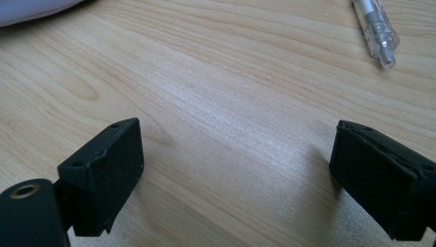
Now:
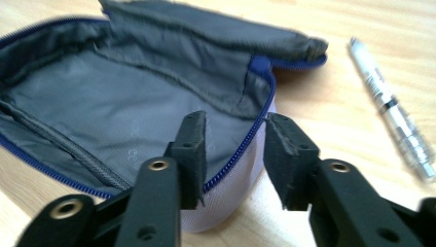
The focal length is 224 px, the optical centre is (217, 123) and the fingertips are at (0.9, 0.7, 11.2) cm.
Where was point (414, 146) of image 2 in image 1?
[379, 30]
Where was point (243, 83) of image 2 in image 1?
out of view
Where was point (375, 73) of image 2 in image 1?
out of view
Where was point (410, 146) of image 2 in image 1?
[375, 32]
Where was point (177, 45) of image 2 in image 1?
out of view
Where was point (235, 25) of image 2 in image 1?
out of view
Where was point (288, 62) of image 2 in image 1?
out of view
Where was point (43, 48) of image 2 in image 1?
out of view
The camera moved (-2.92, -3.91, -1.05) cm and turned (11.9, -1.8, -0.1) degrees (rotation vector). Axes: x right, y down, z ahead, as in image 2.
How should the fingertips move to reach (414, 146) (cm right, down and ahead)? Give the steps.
Same point in image 1: (379, 30)
Lens distortion: small
With the camera's turn undone = (379, 30) rotated by (-11.9, 1.8, 0.1) degrees = (380, 80)
Shift in y = 80 - 146 = -66 px
Pixels from centre = 80 - 123 = -43 px
Depth = (focal length · move down - pixels from centre · move ahead) / shift = (224 · (-3.91) - (-43) · (-1.05)) / (-66) = (-875.84 - 45.15) / (-66) = -920.99 / (-66) = 14.0 cm
Right of the camera = (x - centre x) · depth / focal length = (414 - 217) · 14.0 / 224 = 12.3 cm
Down from the camera = (y - centre y) · depth / focal length = (146 - 123) · 14.0 / 224 = 1.4 cm
From the fingertips = (right, down, depth) - fingertips = (12.3, 1.4, 14.0) - (0.9, 0.7, 11.2) = (11.4, 0.7, 2.8) cm
Is that point where the fingertips would close? no
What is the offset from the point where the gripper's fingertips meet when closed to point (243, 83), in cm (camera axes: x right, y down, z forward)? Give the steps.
Same point in image 1: out of view, so can't triangulate
Estimated depth ≈ 16.5 cm
Right of the camera = (x - centre x) · depth / focal length = (243 - 217) · 16.5 / 224 = 1.9 cm
Down from the camera = (y - centre y) · depth / focal length = (83 - 123) · 16.5 / 224 = -2.9 cm
From the fingertips = (right, down, depth) - fingertips = (1.9, -2.9, 16.5) - (0.9, 0.7, 11.2) = (1.0, -3.6, 5.3) cm
Is that point where the fingertips would close? no
